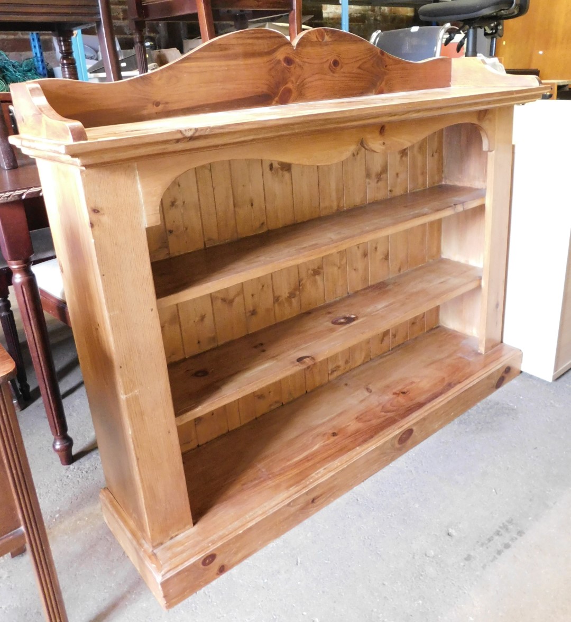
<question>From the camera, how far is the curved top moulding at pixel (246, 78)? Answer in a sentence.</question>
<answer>The z-distance from the camera to the curved top moulding at pixel (246, 78) is 2.16 m.</answer>
